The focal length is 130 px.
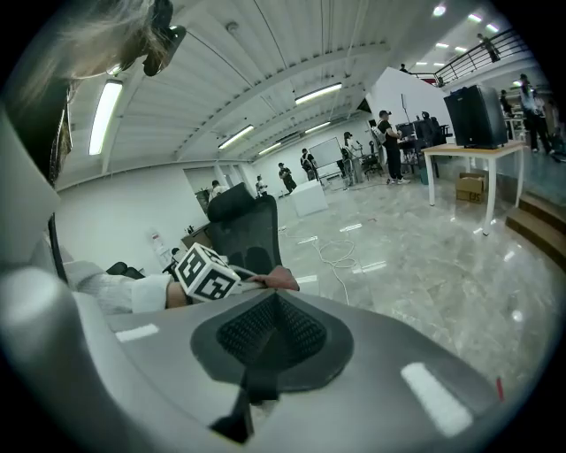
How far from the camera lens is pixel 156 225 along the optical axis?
2.487 meters

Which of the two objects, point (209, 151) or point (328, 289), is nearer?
point (328, 289)

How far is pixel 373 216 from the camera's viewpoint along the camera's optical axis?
180.4 cm

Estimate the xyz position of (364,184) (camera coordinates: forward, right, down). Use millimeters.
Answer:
(3446, 2498, -1135)

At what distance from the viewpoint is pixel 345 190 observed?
11.925 feet

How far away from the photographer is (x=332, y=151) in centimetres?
478.5

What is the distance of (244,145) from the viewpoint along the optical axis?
15.710 ft

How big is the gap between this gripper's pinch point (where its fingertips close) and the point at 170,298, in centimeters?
24.2

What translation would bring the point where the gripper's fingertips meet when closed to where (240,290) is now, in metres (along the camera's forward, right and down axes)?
(0.146, -0.071, 0.085)

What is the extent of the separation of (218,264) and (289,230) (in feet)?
8.350

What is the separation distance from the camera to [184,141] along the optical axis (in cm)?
270.6

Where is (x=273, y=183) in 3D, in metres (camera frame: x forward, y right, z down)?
(5.859, -0.248, -1.782)

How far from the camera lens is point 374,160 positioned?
425.0 centimetres

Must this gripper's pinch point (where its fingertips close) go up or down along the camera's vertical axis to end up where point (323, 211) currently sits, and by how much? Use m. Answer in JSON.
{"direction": "up", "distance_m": 0.332}

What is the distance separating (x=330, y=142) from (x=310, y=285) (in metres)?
5.420

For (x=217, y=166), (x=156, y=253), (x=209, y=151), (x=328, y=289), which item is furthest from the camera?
(x=217, y=166)

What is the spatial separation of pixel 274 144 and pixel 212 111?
10.654 feet

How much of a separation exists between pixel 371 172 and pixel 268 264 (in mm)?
5726

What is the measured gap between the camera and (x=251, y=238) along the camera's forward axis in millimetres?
762

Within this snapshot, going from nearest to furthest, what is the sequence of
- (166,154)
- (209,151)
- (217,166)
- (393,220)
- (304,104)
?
(393,220) < (166,154) < (304,104) < (209,151) < (217,166)

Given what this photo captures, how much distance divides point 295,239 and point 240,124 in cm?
362.6

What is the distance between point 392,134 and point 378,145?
430 millimetres

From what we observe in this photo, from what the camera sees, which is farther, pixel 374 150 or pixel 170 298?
pixel 374 150

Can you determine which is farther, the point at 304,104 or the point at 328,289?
the point at 304,104

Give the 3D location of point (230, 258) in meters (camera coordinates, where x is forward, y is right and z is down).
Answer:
(0.801, -0.307, 0.223)

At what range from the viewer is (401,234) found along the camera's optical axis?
120.3 cm

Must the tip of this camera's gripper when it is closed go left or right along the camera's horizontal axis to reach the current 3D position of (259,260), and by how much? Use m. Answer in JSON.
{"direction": "left", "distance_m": 0.102}
